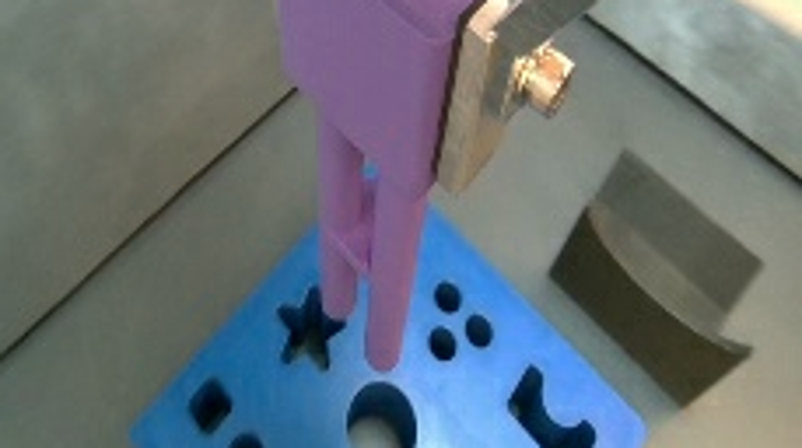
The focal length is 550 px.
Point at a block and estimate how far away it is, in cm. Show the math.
Location: (660, 271)
Edges: (611, 338), (711, 221)
Apparent span = √((711 - 611)² + (338 - 221)²) = 154 px
Actual span ≈ 12.0 cm
Depth = focal length × actual span / apparent span = 550 × 12.0 / 154 = 42.9 cm
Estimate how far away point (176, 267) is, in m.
0.432
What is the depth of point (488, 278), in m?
0.385
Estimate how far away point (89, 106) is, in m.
0.414
